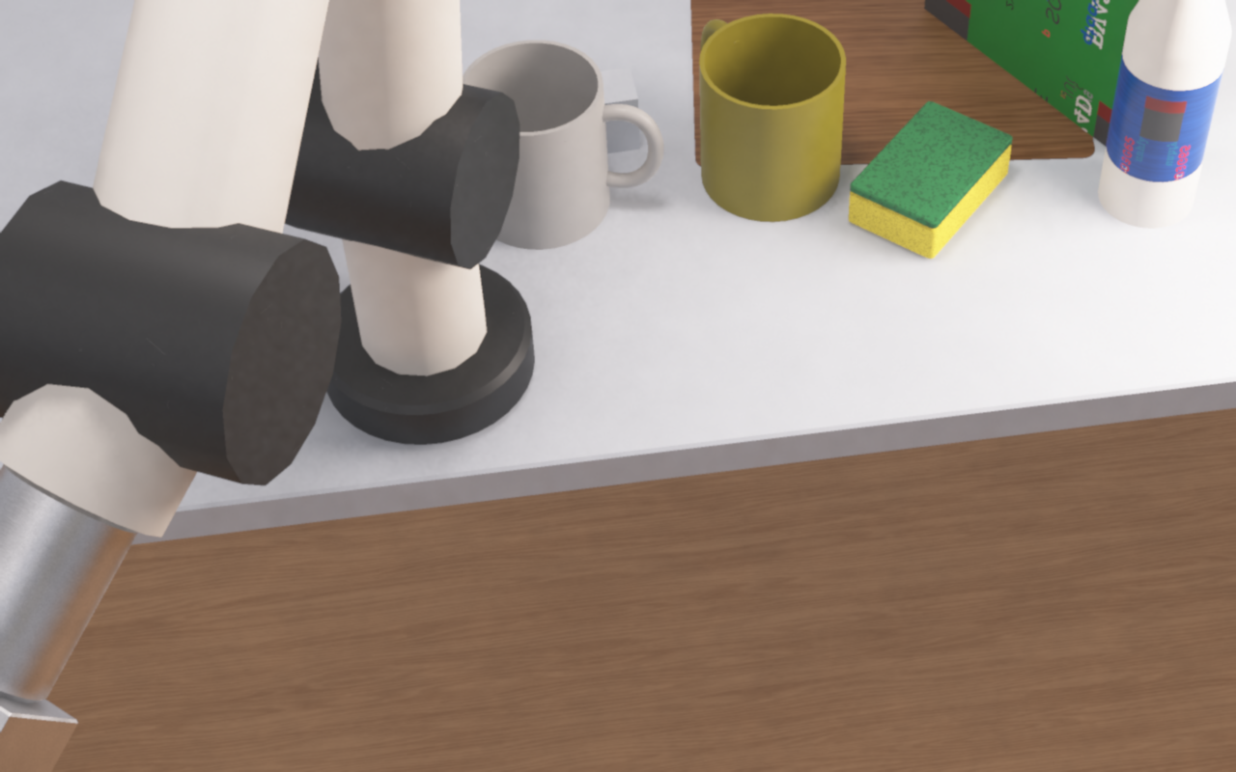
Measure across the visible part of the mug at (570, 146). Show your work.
Physical size ≈ 12.4 cm
Opposite edges: (547, 40), (589, 233)
Size in pixels = √((589 - 547)² + (233 - 40)²) = 198 px
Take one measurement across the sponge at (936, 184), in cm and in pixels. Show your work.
Physical size ≈ 6.9 cm
Opposite edges: (889, 143), (971, 215)
Size in pixels = √((971 - 889)² + (215 - 143)²) = 109 px
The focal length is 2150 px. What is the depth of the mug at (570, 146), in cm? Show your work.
Depth = focal length · physical size / size in pixels = 2150 · 12.4 / 198 = 134.6 cm
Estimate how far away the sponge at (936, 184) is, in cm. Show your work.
Depth = focal length · physical size / size in pixels = 2150 · 6.9 / 109 = 136.1 cm
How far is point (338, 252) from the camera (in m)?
1.371
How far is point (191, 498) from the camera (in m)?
1.244
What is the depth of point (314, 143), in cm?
113.6
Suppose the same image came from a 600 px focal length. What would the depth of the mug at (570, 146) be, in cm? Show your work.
Depth = focal length · physical size / size in pixels = 600 · 12.4 / 198 = 37.6 cm
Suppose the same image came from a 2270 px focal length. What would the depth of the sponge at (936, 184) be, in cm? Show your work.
Depth = focal length · physical size / size in pixels = 2270 · 6.9 / 109 = 143.7 cm
